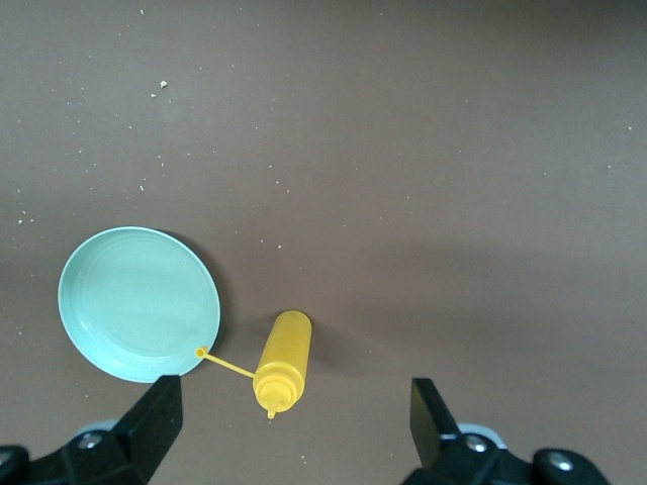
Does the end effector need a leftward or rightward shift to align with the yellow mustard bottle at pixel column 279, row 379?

Left

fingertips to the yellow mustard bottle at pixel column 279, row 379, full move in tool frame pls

Left: 29 mm, down: 83 mm, forward: 178 mm

